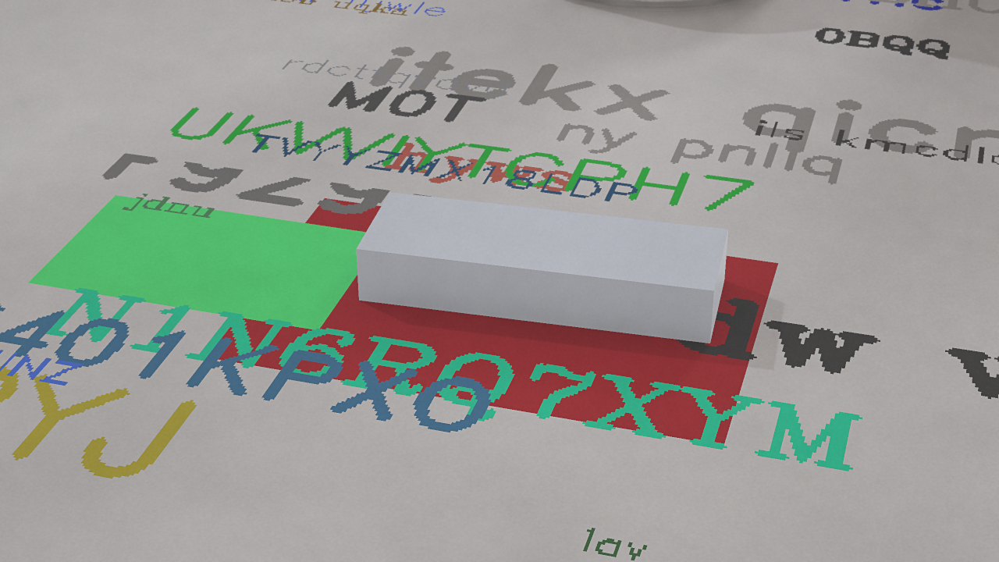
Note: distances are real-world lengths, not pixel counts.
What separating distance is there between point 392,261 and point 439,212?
2.3 cm

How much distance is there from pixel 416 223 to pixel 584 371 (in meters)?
0.061

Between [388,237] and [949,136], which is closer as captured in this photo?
[388,237]

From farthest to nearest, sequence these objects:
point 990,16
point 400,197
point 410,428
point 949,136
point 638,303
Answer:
point 990,16
point 949,136
point 400,197
point 638,303
point 410,428

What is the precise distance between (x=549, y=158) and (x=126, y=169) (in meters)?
0.119

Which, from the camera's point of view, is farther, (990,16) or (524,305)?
(990,16)

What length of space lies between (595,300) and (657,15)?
0.194 meters

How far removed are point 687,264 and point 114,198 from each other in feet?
0.534

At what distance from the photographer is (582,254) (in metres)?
0.412

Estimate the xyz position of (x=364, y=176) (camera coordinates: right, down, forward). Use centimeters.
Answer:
(-3.8, -2.9, 47.7)

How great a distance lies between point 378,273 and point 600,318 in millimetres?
56

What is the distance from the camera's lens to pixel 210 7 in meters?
0.581

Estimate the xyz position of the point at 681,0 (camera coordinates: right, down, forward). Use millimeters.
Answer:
(61, -94, 574)

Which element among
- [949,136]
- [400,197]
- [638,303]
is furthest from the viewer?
[949,136]

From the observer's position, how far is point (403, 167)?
482 millimetres

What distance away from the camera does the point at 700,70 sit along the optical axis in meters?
0.536

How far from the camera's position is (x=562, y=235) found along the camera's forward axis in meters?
0.420

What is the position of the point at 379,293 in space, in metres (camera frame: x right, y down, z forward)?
(-0.029, 0.003, 0.420)

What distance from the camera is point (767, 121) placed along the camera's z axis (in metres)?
0.506

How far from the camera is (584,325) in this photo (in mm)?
411

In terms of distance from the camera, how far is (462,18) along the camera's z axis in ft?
1.876

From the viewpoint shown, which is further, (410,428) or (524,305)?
(524,305)

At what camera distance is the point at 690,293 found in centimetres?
39.9
